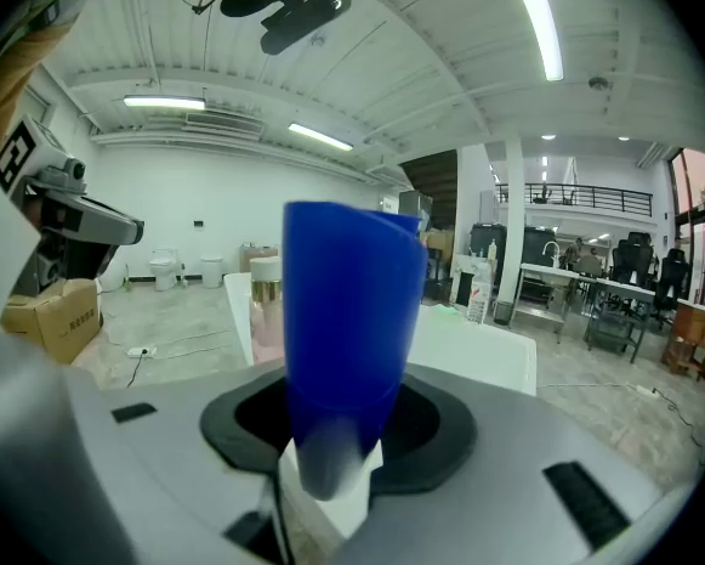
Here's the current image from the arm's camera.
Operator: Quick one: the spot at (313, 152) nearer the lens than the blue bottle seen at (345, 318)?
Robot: No.
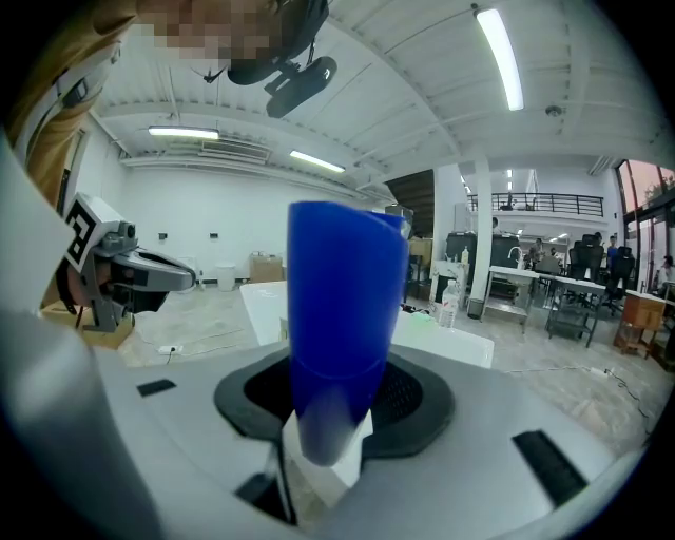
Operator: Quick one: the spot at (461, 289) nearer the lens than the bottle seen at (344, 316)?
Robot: No.
